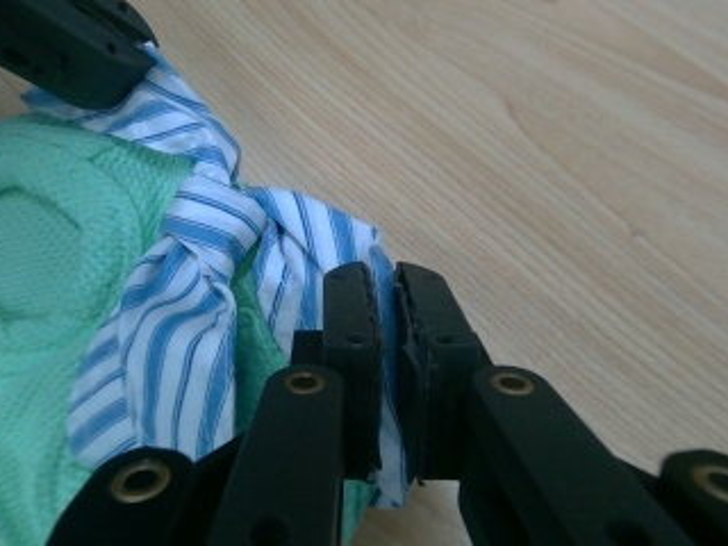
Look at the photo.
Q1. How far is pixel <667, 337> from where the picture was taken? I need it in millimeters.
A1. 136 millimeters.

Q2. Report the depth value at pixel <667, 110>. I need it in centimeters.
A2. 16.3 centimeters.

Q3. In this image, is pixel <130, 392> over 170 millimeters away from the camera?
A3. Nope.

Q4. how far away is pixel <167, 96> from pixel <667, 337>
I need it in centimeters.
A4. 14.9 centimeters.

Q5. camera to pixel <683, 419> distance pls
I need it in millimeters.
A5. 128 millimeters.

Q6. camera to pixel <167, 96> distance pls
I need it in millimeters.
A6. 131 millimeters.

